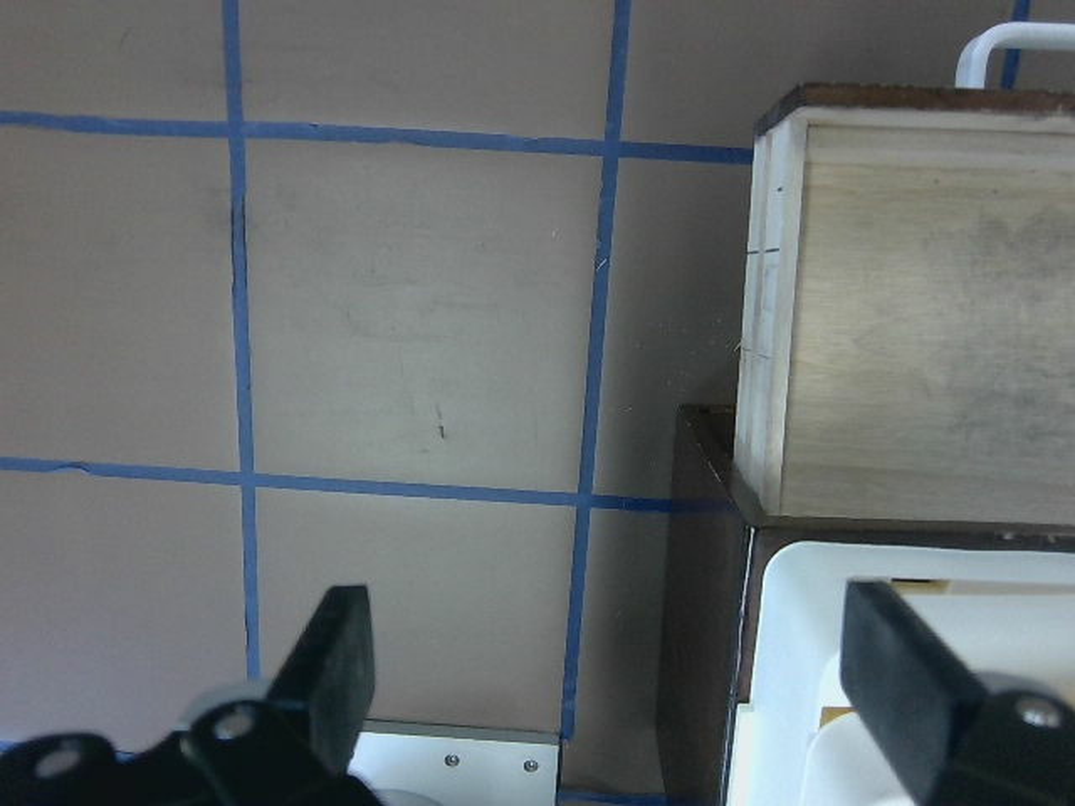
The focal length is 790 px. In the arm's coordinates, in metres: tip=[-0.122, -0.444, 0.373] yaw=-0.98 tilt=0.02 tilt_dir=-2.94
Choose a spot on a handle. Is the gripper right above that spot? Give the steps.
Handle: at (1013, 34)
Spot straight below the gripper: (585, 332)
Error right in the image ≈ 0.185 m
Error up in the image ≈ 0.148 m
Image right, in the arm's axes = (cos(yaw), sin(yaw)) = (cos(-0.98), sin(-0.98)) = (0.557, -0.830)
Image up, in the arm's axes = (-sin(yaw), cos(yaw)) = (0.830, 0.557)
Move = error right × image right + error up × image up = 0.185 × (0.557, -0.830) + 0.148 × (0.830, 0.557) = (0.226, -0.071) m
New position = tip + move = (-0.122, -0.444) + (0.226, -0.071) = (0.104, -0.515) m
Length of the move = √(0.226² + (-0.071)²) = 0.237 m
Lined up (within 0.02 m)? 0.237 ≥ 0.02, so no
